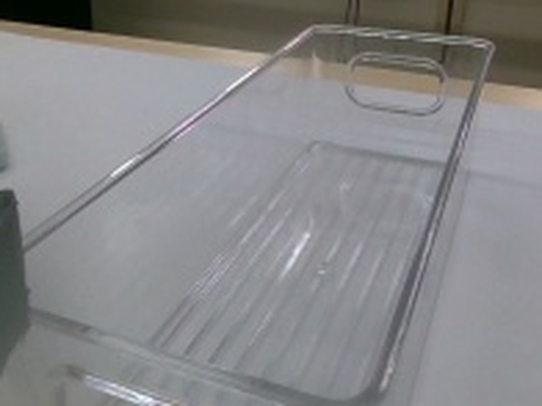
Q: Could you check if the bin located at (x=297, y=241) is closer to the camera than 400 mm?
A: Yes.
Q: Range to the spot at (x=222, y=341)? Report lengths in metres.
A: Around 0.23 m.
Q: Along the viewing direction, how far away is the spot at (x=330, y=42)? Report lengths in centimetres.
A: Around 33 cm.
